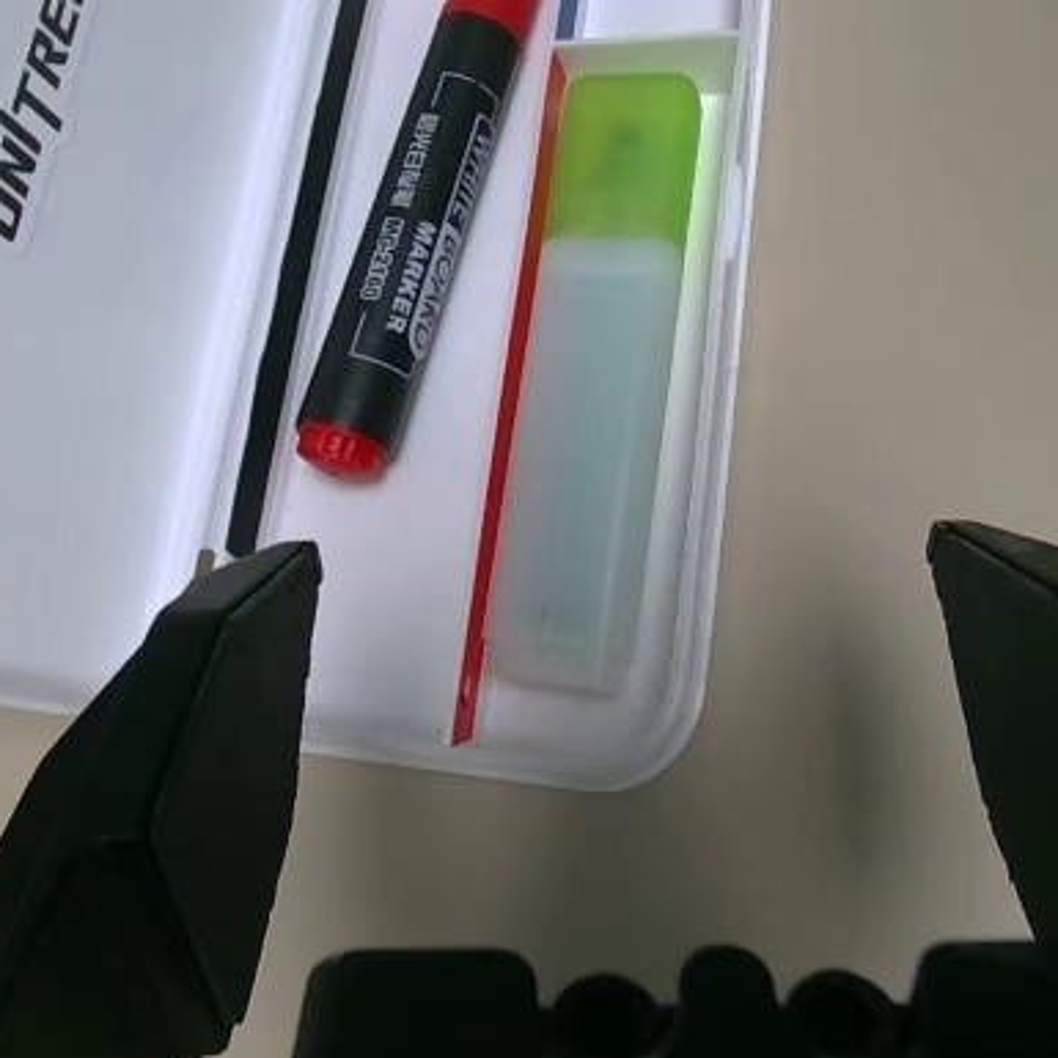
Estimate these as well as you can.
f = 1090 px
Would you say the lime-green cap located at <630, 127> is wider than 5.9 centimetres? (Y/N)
N
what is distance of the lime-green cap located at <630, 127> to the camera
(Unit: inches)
7.9 inches
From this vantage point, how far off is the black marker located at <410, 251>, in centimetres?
20.0 centimetres
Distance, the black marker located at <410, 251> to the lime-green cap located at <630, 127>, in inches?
1.8 inches
